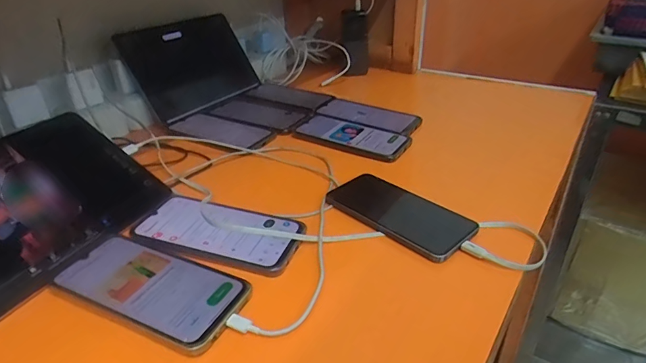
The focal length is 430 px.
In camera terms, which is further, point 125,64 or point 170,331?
point 125,64

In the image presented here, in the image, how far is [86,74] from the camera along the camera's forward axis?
0.622 metres

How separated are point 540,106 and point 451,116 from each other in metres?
0.220

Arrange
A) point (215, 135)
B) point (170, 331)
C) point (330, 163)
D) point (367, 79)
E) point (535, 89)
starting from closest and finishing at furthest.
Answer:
point (170, 331) → point (330, 163) → point (215, 135) → point (535, 89) → point (367, 79)

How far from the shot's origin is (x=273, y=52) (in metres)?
0.905

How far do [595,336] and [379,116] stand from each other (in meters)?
0.884

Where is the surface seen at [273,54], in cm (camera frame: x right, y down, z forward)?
(-10.3, -26.9, 90.4)

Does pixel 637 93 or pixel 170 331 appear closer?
pixel 170 331

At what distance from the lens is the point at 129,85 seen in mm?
679

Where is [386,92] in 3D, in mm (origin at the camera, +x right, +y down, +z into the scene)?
(143, -201, 964)

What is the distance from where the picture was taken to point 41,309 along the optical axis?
354 mm

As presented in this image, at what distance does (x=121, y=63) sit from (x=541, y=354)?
1.248 meters

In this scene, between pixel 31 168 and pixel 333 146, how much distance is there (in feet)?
1.191

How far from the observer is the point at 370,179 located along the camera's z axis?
0.525 m

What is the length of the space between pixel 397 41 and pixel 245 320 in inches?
28.59

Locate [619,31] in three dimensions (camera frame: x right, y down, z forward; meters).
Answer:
(0.550, -0.279, 0.794)

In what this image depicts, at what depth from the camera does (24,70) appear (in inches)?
22.77

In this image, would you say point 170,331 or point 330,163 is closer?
point 170,331

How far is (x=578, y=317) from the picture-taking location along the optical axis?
1105 mm

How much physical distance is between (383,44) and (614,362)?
100.0 centimetres

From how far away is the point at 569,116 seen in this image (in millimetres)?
852

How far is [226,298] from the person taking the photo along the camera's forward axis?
36.3 centimetres

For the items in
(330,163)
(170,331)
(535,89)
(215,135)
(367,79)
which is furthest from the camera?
(367,79)
